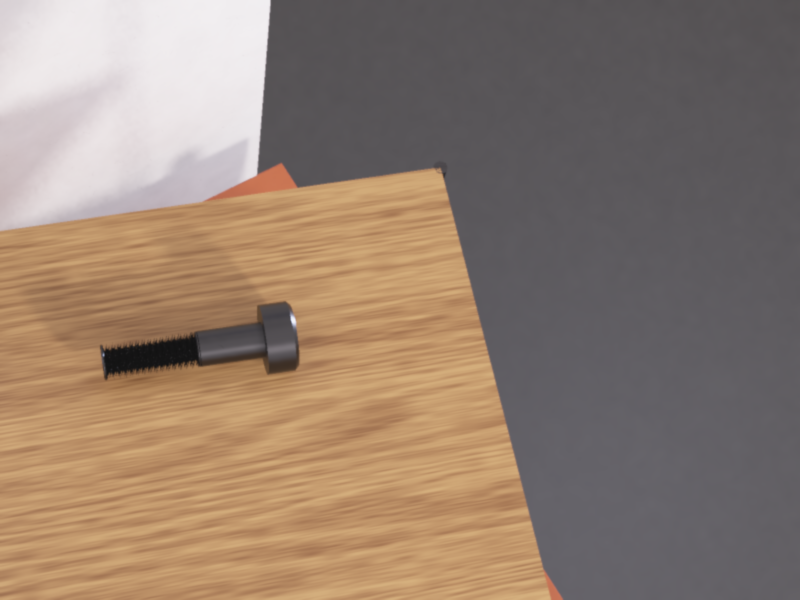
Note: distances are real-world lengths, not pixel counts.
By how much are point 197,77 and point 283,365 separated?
64.3 cm

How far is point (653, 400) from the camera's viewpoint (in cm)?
227.9

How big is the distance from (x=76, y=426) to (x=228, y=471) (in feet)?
0.275

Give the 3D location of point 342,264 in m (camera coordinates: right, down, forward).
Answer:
(-0.032, -0.020, 0.905)

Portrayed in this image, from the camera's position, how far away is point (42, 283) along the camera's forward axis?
2.886 ft

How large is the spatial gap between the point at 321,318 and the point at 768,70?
1784mm

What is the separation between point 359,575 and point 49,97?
0.639m

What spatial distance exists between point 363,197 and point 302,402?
0.130m

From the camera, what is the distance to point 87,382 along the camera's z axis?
86.1 cm

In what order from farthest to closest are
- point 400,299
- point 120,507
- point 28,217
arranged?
point 28,217, point 400,299, point 120,507

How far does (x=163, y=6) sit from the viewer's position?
130.4cm

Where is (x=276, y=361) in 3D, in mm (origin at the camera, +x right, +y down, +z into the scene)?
(-65, 32, 848)

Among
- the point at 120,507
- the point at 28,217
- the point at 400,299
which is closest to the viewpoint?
the point at 120,507

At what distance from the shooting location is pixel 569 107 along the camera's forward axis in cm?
245.3

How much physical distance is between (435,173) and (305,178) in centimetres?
143.0

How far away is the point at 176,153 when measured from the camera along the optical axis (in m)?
1.545

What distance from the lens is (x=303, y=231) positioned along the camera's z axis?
0.910 meters

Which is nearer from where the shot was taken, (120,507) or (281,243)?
(120,507)

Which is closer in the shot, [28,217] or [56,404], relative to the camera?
[56,404]

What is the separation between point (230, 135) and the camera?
5.173 ft

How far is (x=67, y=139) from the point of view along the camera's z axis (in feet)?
4.604

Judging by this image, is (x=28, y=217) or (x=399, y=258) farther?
(x=28, y=217)

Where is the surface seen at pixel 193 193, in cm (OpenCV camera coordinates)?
(-21.1, -10.9, 164.4)
